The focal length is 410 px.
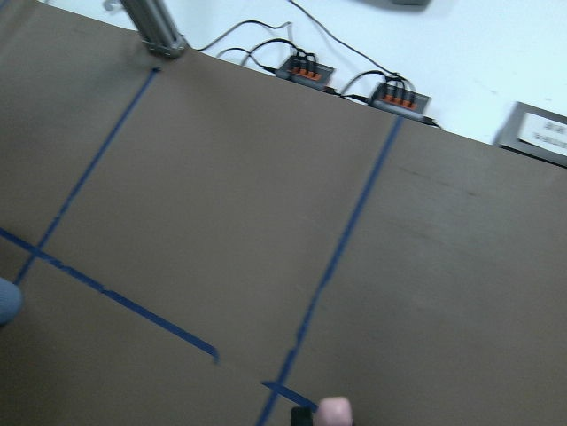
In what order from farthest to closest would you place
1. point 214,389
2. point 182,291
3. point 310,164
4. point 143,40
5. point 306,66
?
point 306,66 > point 143,40 > point 310,164 > point 182,291 > point 214,389

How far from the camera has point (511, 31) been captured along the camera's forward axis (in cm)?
70.4

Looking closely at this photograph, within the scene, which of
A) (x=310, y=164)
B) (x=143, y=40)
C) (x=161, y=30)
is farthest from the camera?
(x=143, y=40)

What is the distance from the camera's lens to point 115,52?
0.717m

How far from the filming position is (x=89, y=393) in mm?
511

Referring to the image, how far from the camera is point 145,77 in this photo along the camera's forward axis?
0.686m

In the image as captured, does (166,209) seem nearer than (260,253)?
No

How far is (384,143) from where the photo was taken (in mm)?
576

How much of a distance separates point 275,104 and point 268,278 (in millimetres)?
269

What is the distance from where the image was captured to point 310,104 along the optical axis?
61.9 centimetres

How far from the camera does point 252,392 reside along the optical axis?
483mm

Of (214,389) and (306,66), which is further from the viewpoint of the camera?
(306,66)

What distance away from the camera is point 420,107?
66.0 centimetres

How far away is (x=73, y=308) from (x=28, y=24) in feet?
1.879

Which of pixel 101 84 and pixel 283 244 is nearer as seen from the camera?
pixel 283 244

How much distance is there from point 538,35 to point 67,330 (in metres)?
0.865

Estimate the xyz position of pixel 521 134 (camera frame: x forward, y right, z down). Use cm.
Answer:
(58.7, 34.0, -11.1)

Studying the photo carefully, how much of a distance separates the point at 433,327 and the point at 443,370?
0.153ft

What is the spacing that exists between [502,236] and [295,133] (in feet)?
1.013

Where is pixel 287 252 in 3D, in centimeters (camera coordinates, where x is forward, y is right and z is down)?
(54.0, 0.4, 5.4)

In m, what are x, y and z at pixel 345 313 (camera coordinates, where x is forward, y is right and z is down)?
(0.499, 0.075, 0.124)

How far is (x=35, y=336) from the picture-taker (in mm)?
549

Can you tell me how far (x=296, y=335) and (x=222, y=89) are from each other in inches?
15.60
